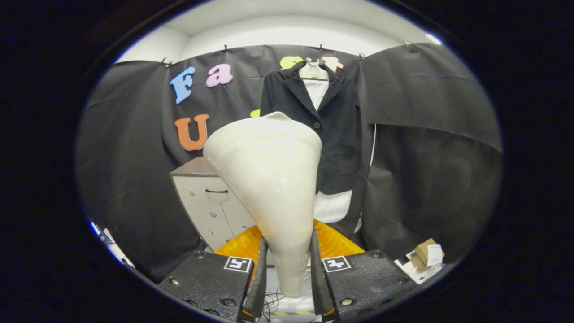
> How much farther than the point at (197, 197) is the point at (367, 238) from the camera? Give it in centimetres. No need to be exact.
roughly 48 centimetres
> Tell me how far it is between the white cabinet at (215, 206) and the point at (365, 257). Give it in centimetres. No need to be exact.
roughly 68 centimetres
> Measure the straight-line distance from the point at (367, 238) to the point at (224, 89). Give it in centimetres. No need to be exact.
roughly 179 centimetres
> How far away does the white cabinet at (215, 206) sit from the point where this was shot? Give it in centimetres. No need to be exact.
roughly 59 centimetres
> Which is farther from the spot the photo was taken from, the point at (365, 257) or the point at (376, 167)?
the point at (376, 167)
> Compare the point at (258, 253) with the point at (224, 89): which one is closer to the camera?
the point at (258, 253)
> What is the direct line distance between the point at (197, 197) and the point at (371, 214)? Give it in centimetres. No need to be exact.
roughly 130 centimetres
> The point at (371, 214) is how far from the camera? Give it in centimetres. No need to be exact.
roughly 105 centimetres
